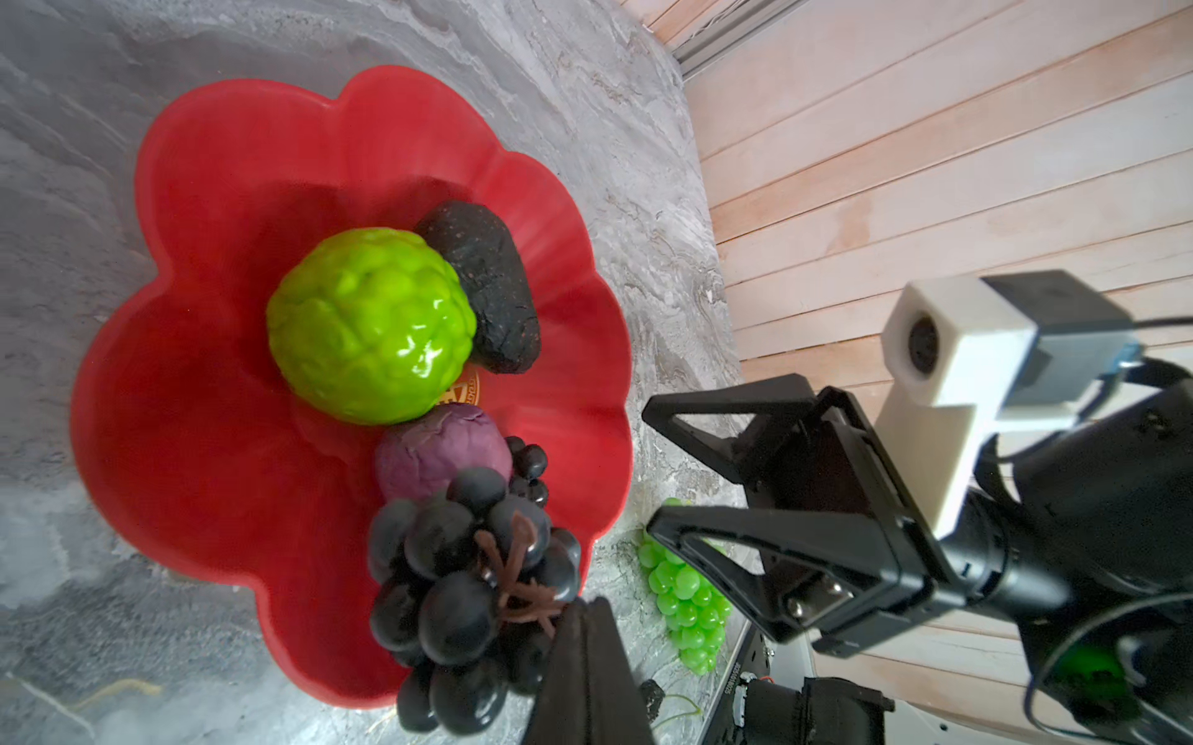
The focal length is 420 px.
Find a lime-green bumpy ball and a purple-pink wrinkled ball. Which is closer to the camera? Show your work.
Lime-green bumpy ball: at (370, 319), depth ≈ 14.2 cm
Purple-pink wrinkled ball: at (429, 448), depth ≈ 17.5 cm
Compare the depths: 14.2 < 17.5
Closer: lime-green bumpy ball
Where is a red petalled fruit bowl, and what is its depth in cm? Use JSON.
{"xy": [225, 477], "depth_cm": 13.8}
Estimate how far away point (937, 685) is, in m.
0.665
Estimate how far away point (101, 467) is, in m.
0.103
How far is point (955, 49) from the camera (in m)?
0.498
